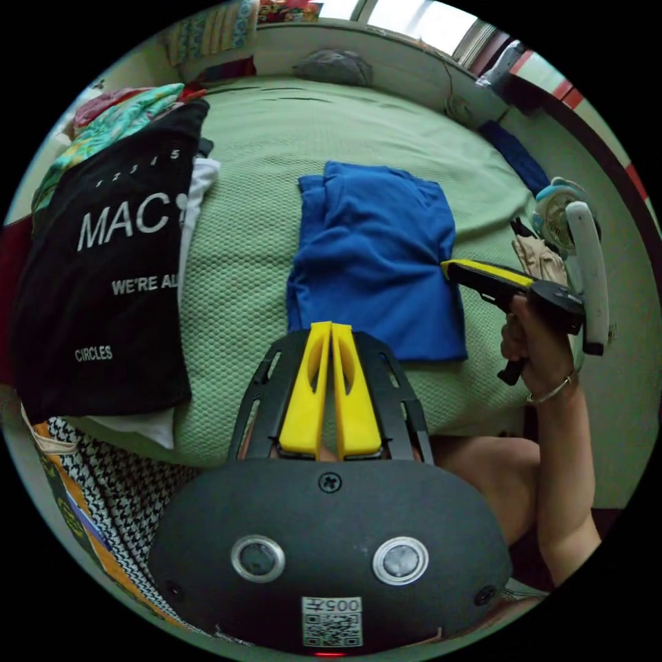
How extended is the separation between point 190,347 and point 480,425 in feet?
1.582

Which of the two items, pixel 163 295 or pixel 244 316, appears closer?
pixel 163 295

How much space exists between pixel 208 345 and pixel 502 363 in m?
0.467

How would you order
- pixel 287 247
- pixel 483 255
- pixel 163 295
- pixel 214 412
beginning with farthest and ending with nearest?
pixel 483 255
pixel 287 247
pixel 214 412
pixel 163 295

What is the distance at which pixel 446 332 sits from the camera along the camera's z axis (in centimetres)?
24.7

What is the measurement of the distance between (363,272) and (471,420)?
301 millimetres

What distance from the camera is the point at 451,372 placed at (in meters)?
0.249

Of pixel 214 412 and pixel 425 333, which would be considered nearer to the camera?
pixel 214 412

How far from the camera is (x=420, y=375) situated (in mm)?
240

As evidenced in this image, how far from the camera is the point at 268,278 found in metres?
0.224

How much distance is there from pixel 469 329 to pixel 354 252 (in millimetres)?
226

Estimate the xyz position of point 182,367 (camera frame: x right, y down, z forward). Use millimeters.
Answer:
(-173, 35, 181)

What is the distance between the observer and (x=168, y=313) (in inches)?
6.16

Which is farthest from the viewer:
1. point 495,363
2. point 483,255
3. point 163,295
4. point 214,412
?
point 483,255

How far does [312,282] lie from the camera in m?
0.228

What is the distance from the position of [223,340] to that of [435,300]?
283 millimetres

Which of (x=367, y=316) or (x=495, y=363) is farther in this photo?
(x=495, y=363)

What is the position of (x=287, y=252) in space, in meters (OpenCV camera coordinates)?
(-0.059, -0.108, 0.231)

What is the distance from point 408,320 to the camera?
24.0cm

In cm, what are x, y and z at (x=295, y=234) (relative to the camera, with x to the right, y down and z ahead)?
(-5.1, -13.5, 23.4)

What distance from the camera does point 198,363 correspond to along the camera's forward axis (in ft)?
0.657

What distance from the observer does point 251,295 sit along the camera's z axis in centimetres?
21.7

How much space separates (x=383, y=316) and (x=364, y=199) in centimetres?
16.6
